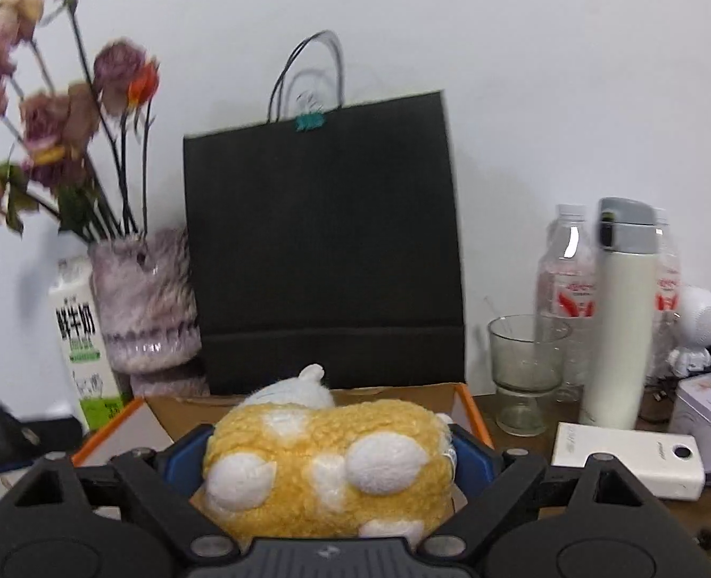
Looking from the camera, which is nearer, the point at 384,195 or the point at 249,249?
the point at 384,195

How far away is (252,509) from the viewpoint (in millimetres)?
93

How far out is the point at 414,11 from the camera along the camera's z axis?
38.7 centimetres

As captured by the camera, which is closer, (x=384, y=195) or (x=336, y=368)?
(x=384, y=195)

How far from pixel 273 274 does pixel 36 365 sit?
22.72 inches

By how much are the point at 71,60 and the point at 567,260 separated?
75.2 centimetres

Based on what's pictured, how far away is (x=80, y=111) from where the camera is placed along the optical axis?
0.863 feet

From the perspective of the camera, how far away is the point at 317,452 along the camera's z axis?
0.101 metres

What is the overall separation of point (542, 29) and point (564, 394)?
44.3cm

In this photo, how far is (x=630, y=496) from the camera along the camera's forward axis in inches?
2.52

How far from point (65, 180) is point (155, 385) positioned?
0.793 ft

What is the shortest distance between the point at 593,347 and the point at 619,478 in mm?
302

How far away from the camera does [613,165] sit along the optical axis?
0.399m

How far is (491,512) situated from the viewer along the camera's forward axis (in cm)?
6.2

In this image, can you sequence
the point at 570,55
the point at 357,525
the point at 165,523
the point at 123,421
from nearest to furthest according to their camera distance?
1. the point at 165,523
2. the point at 357,525
3. the point at 123,421
4. the point at 570,55

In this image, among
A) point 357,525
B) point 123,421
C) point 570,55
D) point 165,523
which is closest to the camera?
point 165,523

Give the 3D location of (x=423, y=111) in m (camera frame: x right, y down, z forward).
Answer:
(0.057, -0.149, 0.304)

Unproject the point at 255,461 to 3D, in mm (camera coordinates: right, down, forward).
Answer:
(-27, 47, 98)

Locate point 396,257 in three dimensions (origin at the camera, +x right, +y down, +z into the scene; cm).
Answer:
(3.5, -2.7, 33.7)

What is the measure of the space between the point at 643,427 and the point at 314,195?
0.417 meters

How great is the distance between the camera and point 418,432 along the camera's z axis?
10.6 centimetres

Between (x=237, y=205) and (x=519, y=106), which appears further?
(x=519, y=106)

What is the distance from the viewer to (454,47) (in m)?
0.393
